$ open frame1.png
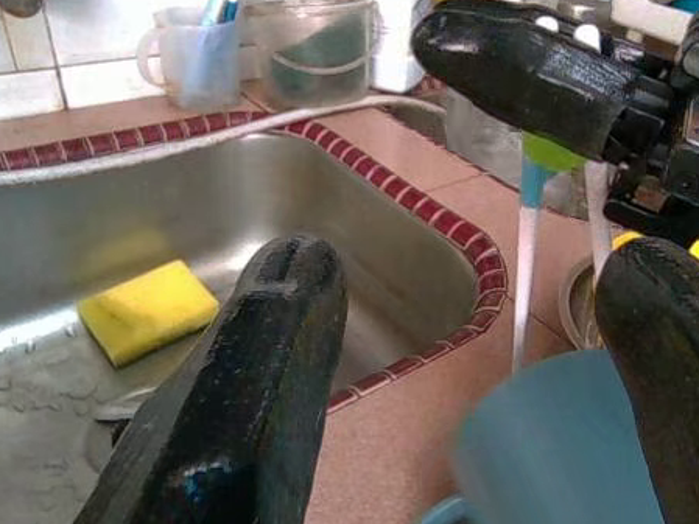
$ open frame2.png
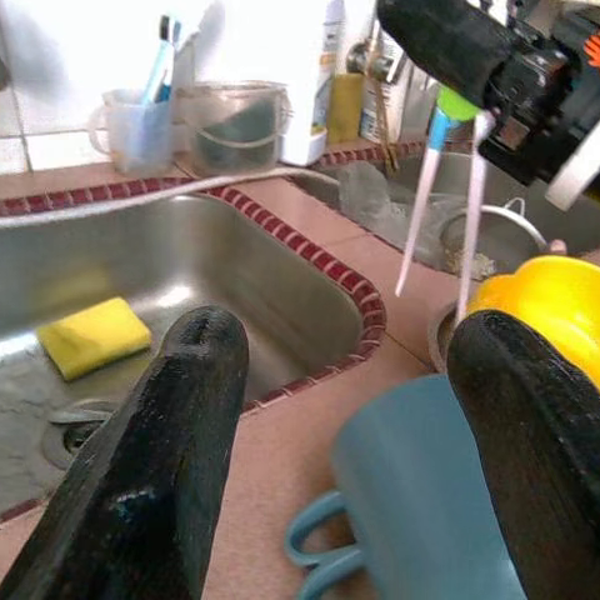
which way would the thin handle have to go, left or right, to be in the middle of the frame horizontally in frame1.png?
left
